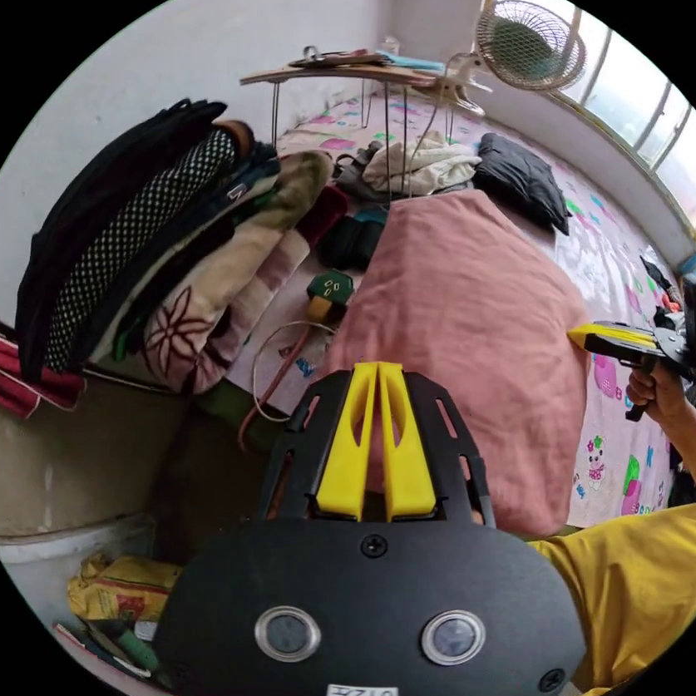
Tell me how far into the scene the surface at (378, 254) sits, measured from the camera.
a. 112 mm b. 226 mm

b

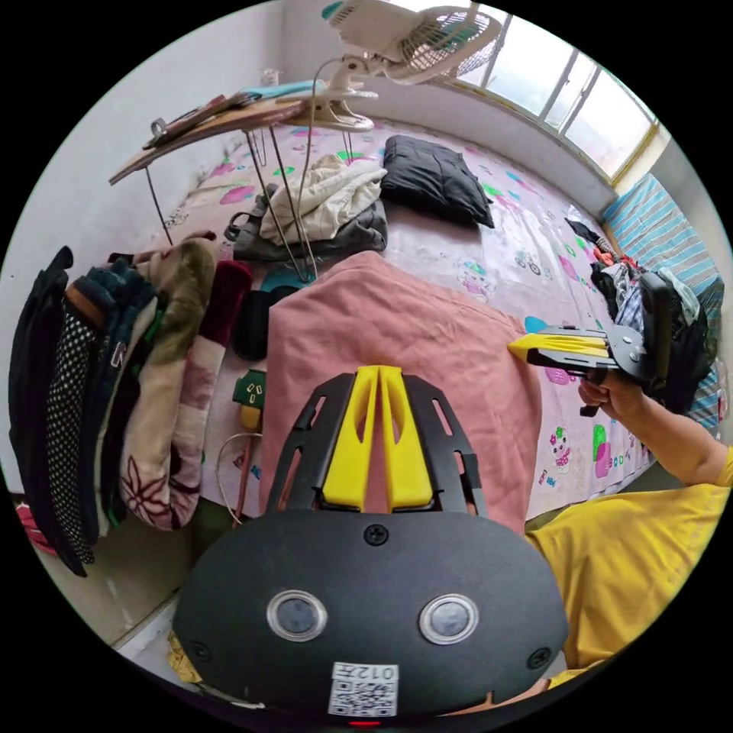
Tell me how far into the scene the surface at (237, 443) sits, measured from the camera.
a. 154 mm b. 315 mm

b

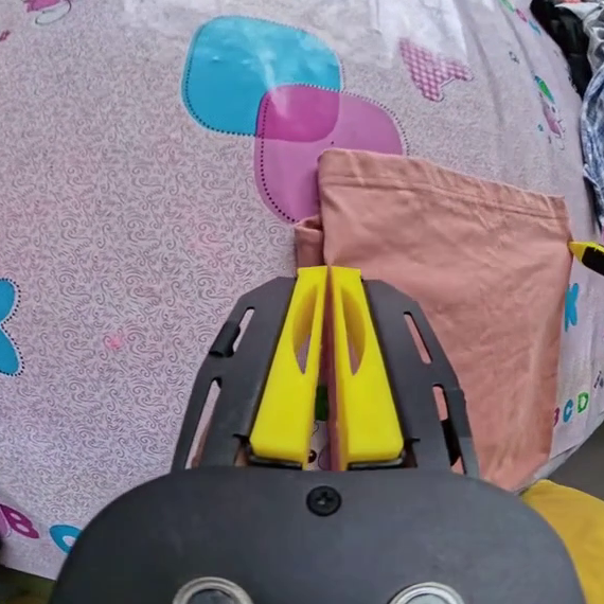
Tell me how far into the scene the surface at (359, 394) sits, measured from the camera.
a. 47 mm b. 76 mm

b

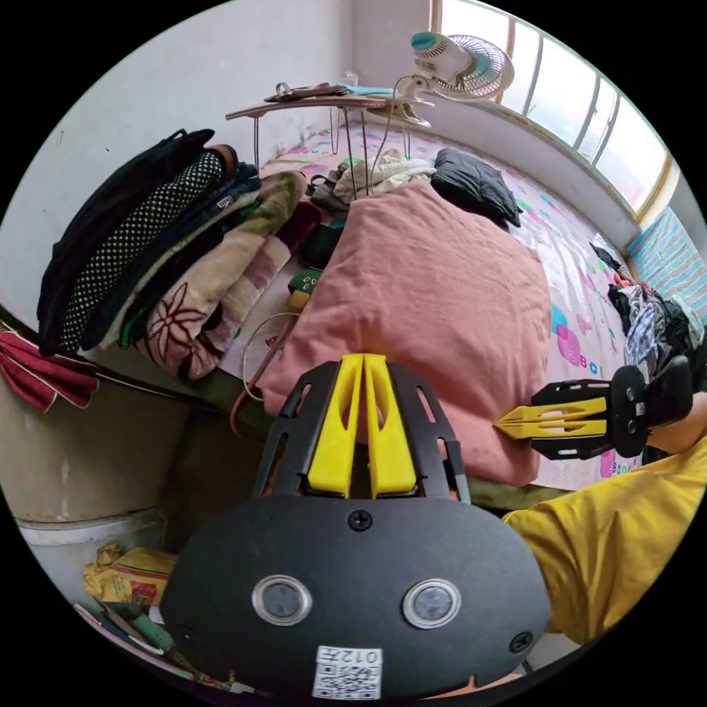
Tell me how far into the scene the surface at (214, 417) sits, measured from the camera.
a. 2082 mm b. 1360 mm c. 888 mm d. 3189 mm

c

